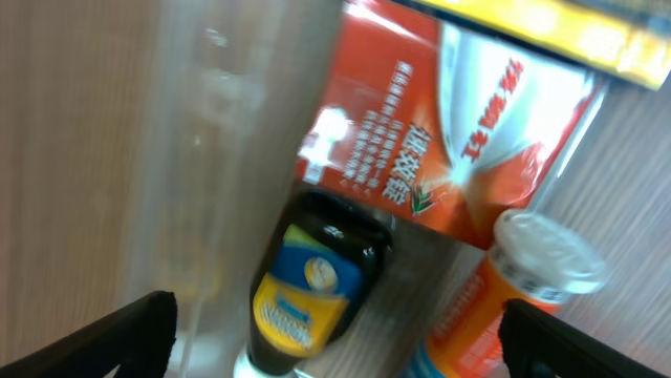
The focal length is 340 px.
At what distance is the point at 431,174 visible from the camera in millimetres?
119

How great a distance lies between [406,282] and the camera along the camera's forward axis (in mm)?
169

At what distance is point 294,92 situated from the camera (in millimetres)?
156

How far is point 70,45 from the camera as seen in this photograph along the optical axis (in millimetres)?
174

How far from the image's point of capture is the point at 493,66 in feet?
0.35

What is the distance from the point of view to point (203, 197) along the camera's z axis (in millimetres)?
181

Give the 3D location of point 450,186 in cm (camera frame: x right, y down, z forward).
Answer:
(4.0, -0.1, 11.9)

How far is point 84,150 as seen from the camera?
190 mm

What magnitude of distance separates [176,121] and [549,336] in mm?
175

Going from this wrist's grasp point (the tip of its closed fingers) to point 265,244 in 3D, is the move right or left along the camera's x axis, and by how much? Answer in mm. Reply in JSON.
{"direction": "left", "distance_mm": 37}

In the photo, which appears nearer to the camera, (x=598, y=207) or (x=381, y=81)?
(x=381, y=81)

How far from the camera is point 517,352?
0.09 metres

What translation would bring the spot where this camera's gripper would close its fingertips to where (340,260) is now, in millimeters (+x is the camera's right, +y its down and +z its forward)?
(2, -7, 34)

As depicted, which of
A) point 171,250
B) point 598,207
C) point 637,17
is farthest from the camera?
point 171,250

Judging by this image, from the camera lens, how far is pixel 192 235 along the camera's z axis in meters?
0.19

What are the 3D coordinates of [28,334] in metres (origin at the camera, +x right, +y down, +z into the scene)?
(-0.222, 0.104, 0.244)

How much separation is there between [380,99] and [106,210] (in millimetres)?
176

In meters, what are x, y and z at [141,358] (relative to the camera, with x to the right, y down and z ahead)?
(-0.048, 0.041, 0.082)

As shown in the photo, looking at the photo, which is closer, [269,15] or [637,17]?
[637,17]

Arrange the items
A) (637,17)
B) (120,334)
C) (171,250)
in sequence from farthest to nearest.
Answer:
(171,250)
(637,17)
(120,334)

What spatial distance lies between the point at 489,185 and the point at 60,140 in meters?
0.22

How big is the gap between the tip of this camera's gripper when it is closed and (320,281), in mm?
37

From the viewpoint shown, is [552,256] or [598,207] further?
[598,207]

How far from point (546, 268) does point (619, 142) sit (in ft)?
0.24

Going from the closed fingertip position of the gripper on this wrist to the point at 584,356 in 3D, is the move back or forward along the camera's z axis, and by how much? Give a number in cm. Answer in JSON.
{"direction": "back", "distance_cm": 3.2}

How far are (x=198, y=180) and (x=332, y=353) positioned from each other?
120 mm

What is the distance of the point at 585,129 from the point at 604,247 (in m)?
0.05
